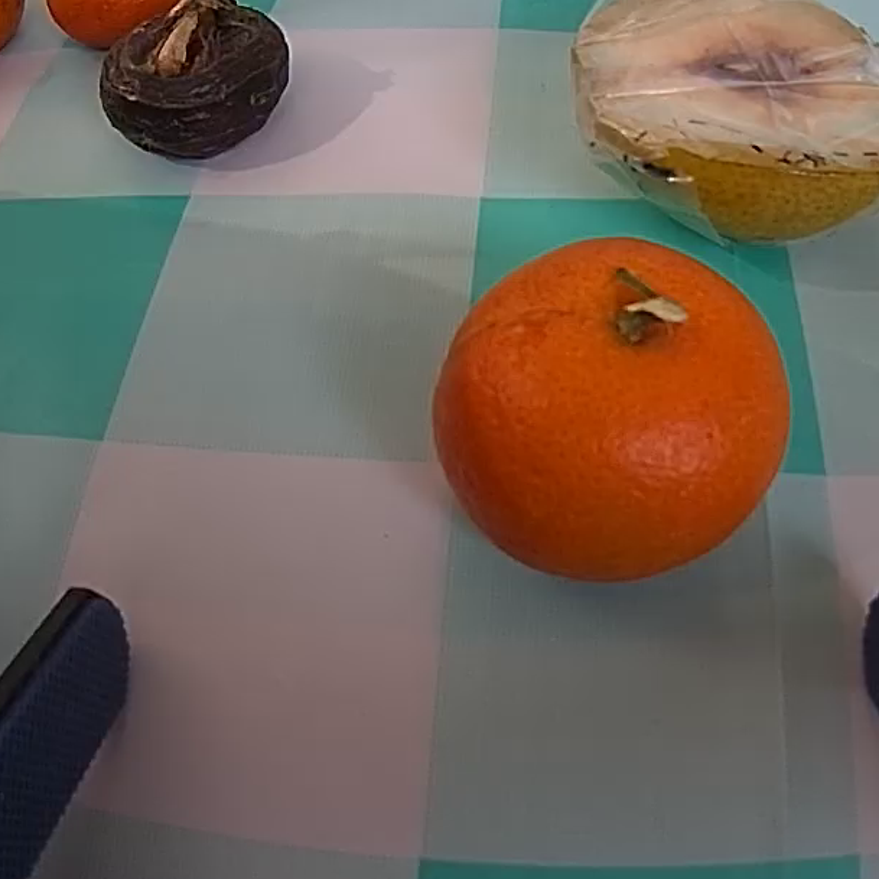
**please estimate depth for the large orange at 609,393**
approx. 9.6 cm

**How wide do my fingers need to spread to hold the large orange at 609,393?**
approx. 4.3 cm

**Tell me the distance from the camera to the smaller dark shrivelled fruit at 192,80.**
approx. 15.9 cm

